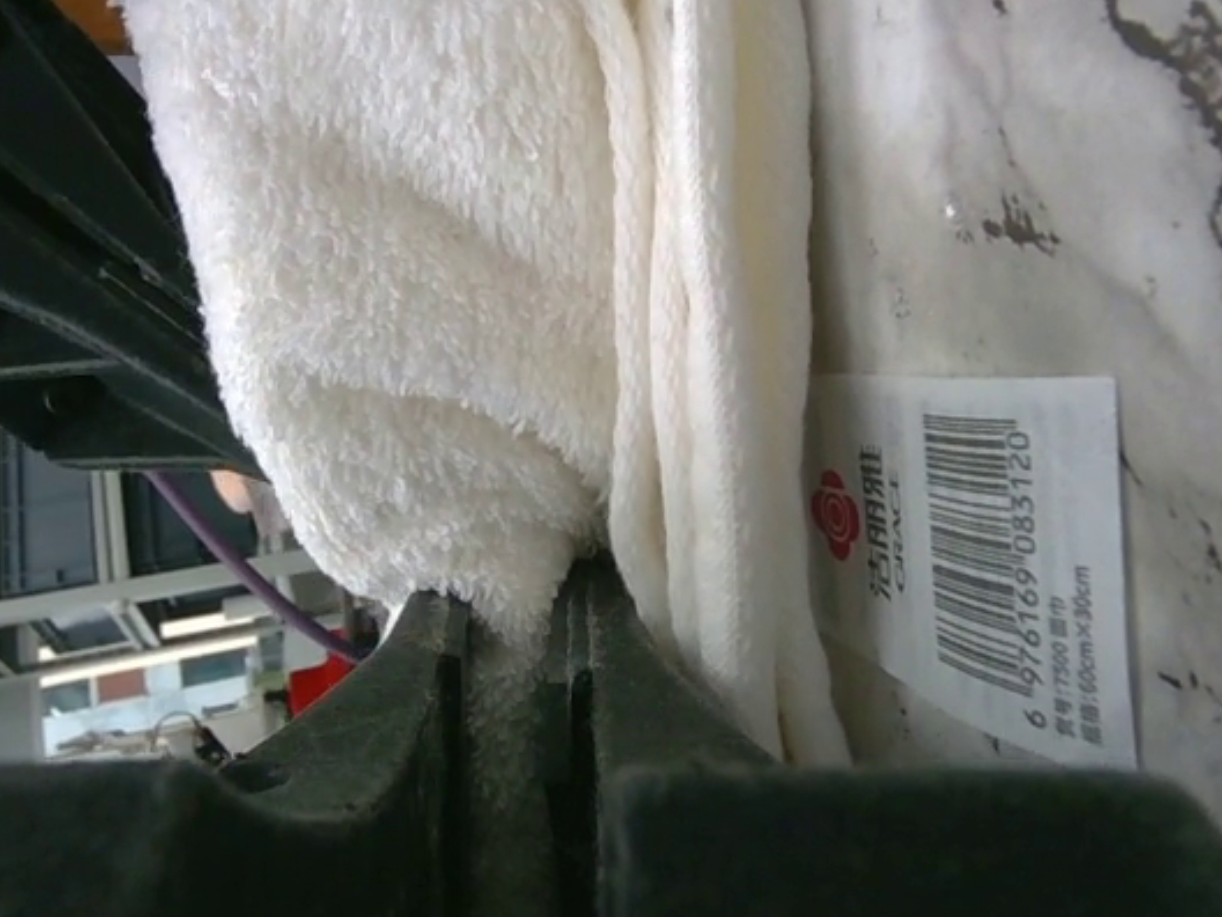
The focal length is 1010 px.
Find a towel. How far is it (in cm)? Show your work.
Position in the image: (487, 142)
Opposite edges: (212, 351), (808, 318)
Span in the image = √((808 − 212)² + (351 − 318)²) = 597 px
Actual span ≈ 6.9 cm
Distance = focal length × actual span / span in the image = 1010 × 6.9 / 597 = 11.7 cm
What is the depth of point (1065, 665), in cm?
7.8
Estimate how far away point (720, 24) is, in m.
0.10
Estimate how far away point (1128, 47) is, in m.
0.06
